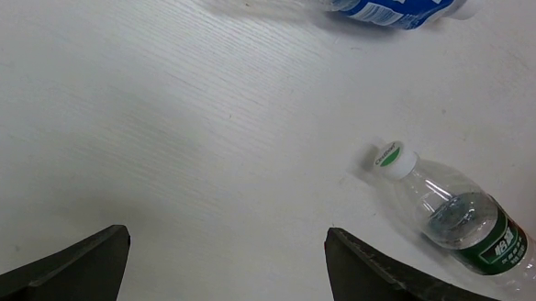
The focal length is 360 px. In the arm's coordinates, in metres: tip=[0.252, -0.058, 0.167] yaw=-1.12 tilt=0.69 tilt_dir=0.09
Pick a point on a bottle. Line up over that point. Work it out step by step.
Bottle: at (440, 200)
Where the gripper would land: (179, 169)
Error right in the image ≈ 0.224 m
Error up in the image ≈ -0.032 m
Image right, in the arm's axes = (cos(yaw), sin(yaw)) = (cos(-1.12), sin(-1.12)) = (0.436, -0.900)
Image up, in the arm's axes = (-sin(yaw), cos(yaw)) = (0.900, 0.436)
Move = error right · image right + error up · image up = 0.224 · (0.436, -0.900) + (-0.032) · (0.900, 0.436) = (0.069, -0.216) m
Goal = tip + move = (0.252, -0.058) + (0.069, -0.216) = (0.321, -0.274) m
Length of the move = √(0.069² + (-0.216)²) = 0.227 m
Already lined up (within 0.02 m)? 0.227 ≥ 0.02, so no
